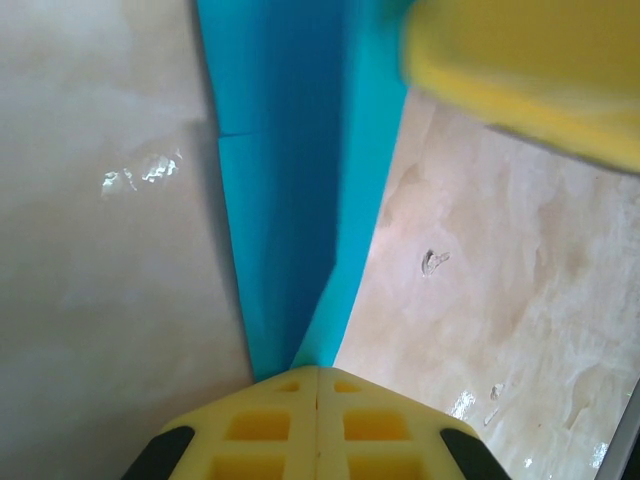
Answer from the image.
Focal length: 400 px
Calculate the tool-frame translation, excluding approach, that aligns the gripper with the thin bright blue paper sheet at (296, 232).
It's 0.5 centimeters left and 3.7 centimeters up in the gripper's frame.
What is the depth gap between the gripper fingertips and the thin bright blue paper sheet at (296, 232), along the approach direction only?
0.7 centimeters more.
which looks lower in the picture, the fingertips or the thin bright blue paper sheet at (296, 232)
In the picture, the fingertips appear lower than the thin bright blue paper sheet at (296, 232).
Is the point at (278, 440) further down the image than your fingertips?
Yes.
